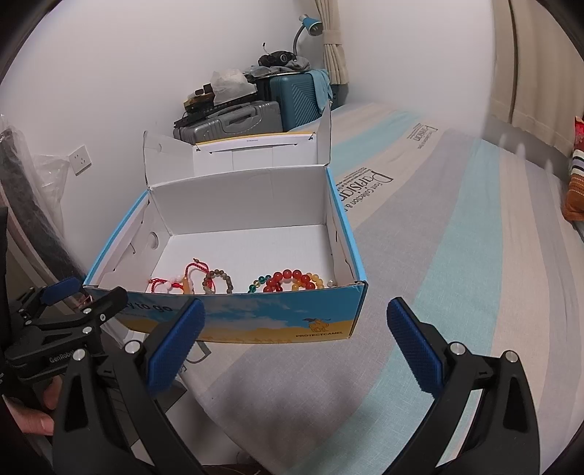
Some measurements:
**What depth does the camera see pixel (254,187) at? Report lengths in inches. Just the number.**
14.3

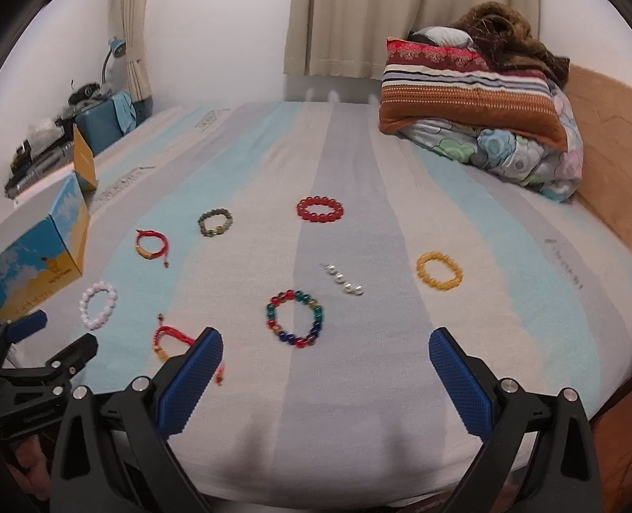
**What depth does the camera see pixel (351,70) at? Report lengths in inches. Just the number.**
34.8

